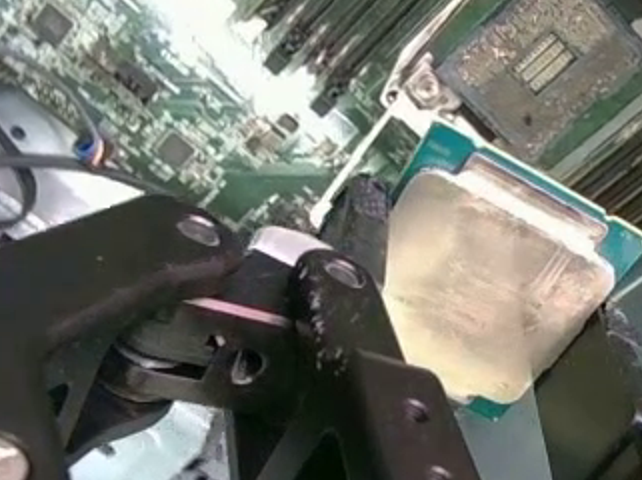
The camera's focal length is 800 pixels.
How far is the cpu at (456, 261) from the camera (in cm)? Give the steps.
Real size ~ 4.1 cm
Opposite edges: (389, 223), (577, 332)
Size in the image = sqrt((577 - 389)**2 + (332 - 223)**2) = 217 px
Depth = focal length * real size / size in the image = 800 * 4.1 / 217 = 15.1 cm
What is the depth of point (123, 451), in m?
0.280
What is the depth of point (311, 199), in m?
0.312
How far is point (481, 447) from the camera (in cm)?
33.1
